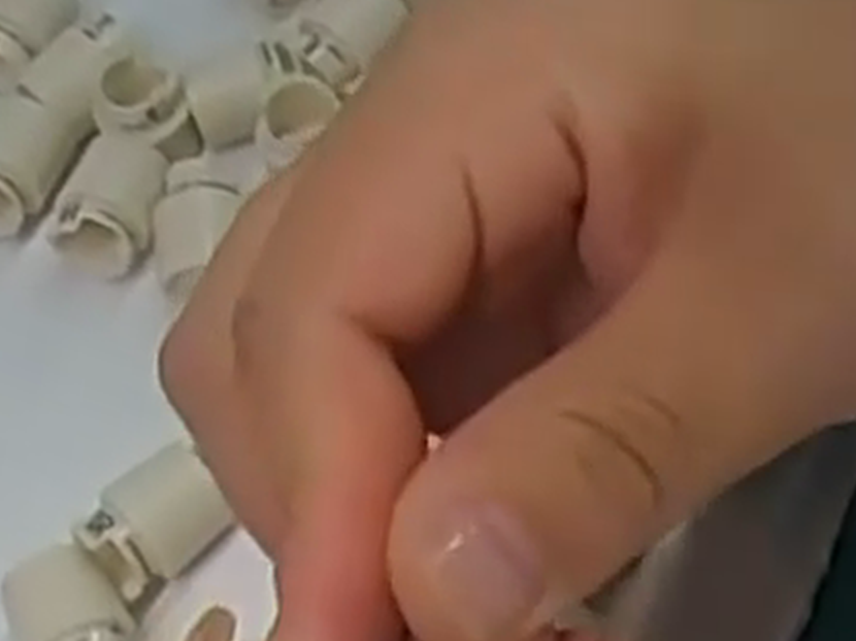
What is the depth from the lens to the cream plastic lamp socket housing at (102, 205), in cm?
34.9
